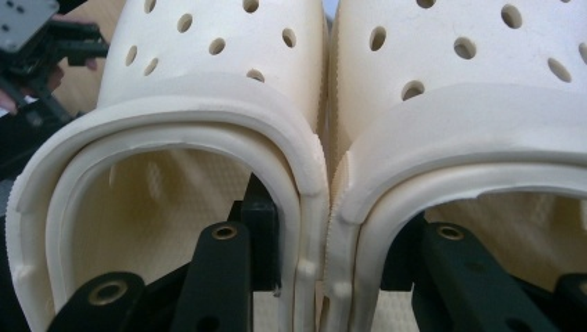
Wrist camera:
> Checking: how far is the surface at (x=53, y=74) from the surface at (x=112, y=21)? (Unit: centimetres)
22.7 centimetres
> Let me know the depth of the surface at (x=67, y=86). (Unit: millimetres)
454 millimetres
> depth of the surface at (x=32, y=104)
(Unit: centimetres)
29.5 centimetres
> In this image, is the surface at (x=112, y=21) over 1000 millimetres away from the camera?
No
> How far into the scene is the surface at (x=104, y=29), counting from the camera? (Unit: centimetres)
48.5 centimetres
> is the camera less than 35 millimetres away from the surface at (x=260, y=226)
No
